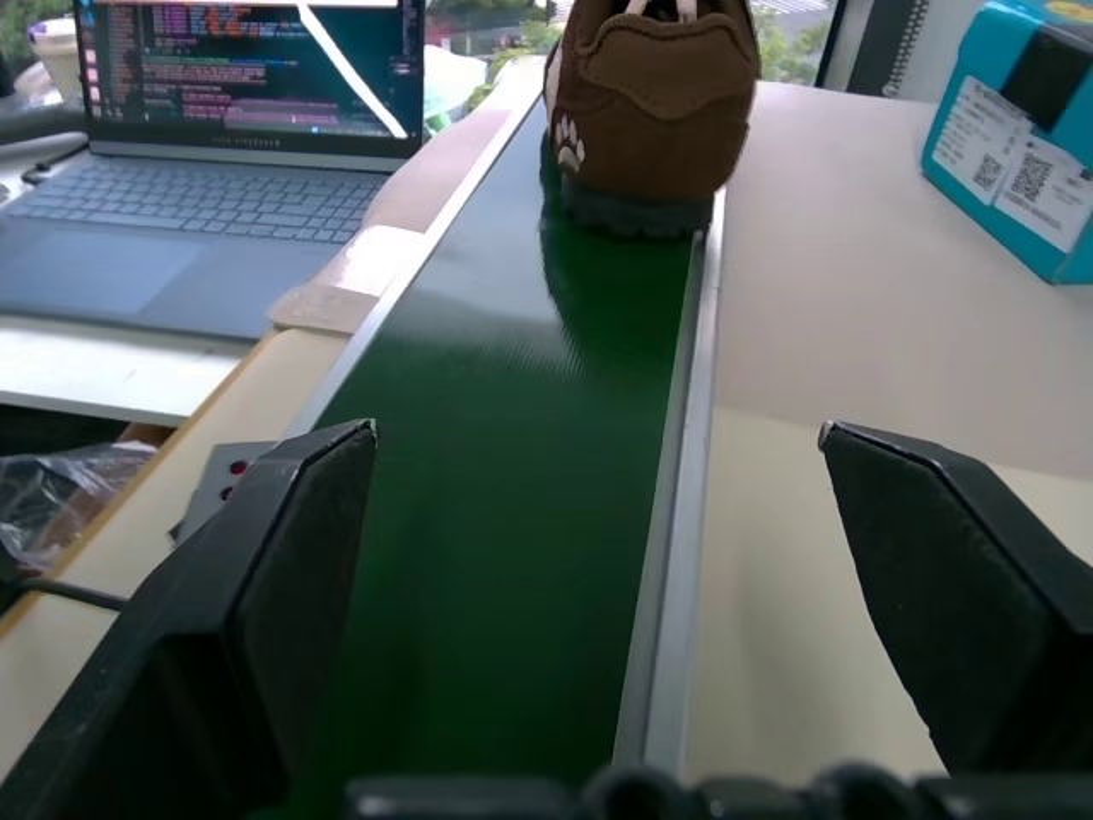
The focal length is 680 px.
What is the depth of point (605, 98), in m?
0.190
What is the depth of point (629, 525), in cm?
13.2
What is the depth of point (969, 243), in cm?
34.0
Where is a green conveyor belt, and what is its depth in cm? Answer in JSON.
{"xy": [511, 427], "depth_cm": 15.1}
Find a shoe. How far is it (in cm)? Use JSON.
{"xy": [653, 106], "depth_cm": 18.5}
